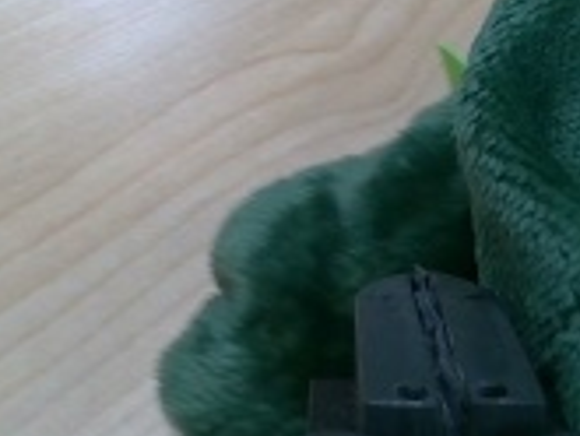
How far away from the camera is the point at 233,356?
0.11 metres

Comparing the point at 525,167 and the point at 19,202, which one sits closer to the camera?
the point at 525,167

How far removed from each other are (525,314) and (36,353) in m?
0.12

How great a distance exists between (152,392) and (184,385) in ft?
0.20

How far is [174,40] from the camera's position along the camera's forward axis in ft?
0.77

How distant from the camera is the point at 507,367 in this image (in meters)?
0.08

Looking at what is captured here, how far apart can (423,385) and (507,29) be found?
1.69 inches

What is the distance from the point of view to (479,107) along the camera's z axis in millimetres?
90

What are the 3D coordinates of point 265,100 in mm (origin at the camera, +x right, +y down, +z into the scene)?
(-6, -33, 223)

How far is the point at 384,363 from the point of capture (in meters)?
0.08

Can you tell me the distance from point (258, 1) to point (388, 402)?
19.4 centimetres

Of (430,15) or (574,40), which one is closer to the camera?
(574,40)

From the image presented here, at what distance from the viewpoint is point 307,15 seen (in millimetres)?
245

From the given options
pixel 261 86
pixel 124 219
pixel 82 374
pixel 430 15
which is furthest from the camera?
pixel 430 15

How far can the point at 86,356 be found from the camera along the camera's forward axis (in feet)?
0.57

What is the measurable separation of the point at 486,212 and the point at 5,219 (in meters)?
0.14

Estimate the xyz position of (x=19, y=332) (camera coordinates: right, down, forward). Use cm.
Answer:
(-6.1, 2.6, 17.5)

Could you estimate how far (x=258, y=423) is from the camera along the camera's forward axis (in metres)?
0.10

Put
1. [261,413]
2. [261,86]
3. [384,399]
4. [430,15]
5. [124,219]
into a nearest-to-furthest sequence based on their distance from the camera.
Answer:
[384,399]
[261,413]
[124,219]
[261,86]
[430,15]

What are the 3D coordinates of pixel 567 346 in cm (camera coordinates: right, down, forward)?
(3.1, 1.4, 8.1)

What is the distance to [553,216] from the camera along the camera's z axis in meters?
0.08

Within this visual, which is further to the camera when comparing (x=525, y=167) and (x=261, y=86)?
(x=261, y=86)
